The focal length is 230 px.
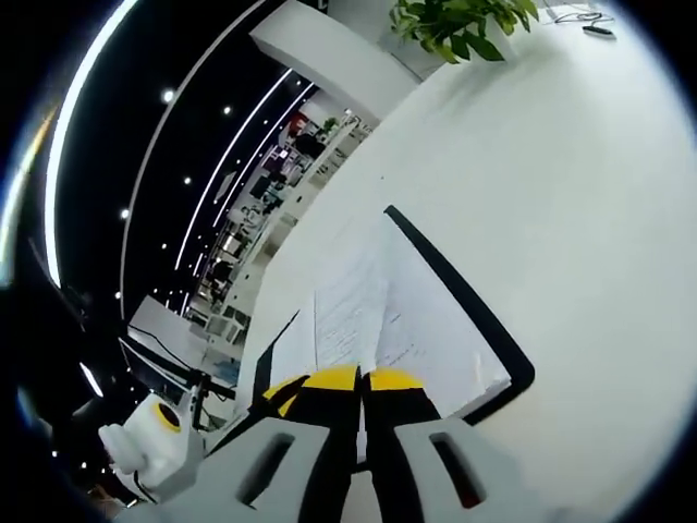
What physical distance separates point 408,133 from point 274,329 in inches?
23.31

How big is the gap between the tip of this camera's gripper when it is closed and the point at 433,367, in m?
0.05

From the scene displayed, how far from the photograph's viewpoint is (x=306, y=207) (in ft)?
7.49

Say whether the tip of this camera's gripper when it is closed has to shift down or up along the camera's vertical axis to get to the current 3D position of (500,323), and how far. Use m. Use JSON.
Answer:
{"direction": "up", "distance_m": 0.023}

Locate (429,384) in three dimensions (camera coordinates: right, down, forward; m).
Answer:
(0.050, 0.081, 0.140)

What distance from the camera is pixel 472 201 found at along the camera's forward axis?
0.717 feet

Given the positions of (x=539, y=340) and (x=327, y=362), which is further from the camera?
(x=327, y=362)

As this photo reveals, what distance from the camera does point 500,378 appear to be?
4.16 inches

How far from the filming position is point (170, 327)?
3.41m

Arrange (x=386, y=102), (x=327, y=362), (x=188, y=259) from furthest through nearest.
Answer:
1. (x=188, y=259)
2. (x=386, y=102)
3. (x=327, y=362)

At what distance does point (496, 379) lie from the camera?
0.350ft

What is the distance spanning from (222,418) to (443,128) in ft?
7.32

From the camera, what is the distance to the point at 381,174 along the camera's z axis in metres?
0.49

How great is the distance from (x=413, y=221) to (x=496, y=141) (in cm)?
16.2

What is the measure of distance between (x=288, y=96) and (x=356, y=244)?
6670 millimetres

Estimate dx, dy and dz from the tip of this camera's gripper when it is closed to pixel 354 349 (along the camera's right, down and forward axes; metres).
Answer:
(-0.007, 0.024, 0.107)

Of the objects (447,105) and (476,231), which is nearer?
(476,231)

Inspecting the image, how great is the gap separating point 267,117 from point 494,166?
21.687 ft

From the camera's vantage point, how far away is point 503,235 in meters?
0.17

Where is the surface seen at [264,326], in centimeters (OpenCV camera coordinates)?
(-27.5, 17.2, 62.2)

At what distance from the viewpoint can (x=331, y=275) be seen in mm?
380

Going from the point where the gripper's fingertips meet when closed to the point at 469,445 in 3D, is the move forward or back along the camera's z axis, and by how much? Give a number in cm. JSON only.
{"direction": "back", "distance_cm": 8.0}

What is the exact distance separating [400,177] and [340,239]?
0.569 ft

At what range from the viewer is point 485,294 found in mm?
158

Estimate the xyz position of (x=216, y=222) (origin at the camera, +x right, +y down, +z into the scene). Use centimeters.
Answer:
(-378.3, -120.5, 523.4)

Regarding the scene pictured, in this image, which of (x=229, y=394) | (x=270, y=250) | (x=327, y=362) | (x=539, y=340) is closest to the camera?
(x=539, y=340)

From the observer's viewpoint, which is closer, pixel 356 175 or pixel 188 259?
pixel 356 175
